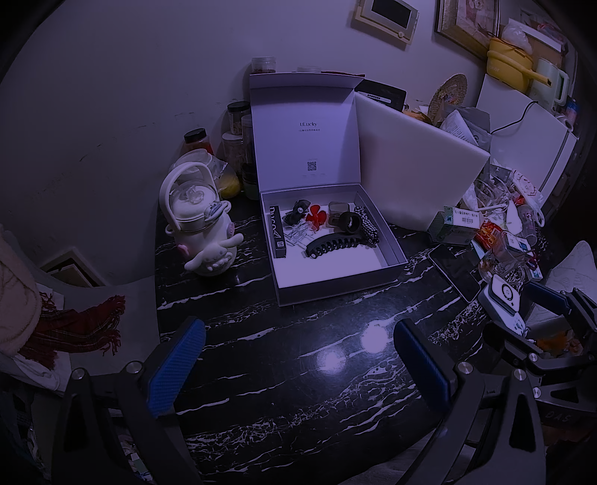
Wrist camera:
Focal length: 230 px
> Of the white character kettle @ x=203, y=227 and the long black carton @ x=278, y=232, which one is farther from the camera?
The long black carton is further away.
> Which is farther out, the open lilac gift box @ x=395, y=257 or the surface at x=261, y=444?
The open lilac gift box @ x=395, y=257, it's more distant.
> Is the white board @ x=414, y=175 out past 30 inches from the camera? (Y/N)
N
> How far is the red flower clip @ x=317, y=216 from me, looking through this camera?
18.0 inches or so.
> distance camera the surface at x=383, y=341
13.1 inches from the camera.
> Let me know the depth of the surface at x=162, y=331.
Around 12.8 inches.
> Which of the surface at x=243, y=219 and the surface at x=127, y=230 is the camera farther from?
The more distant is the surface at x=127, y=230.
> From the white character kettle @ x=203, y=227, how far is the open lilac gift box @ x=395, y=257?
The distance is about 12.9 inches.
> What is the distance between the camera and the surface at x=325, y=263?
The camera is 16.5 inches from the surface at x=325, y=263.
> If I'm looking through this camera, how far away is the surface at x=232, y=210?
19.9 inches or so.
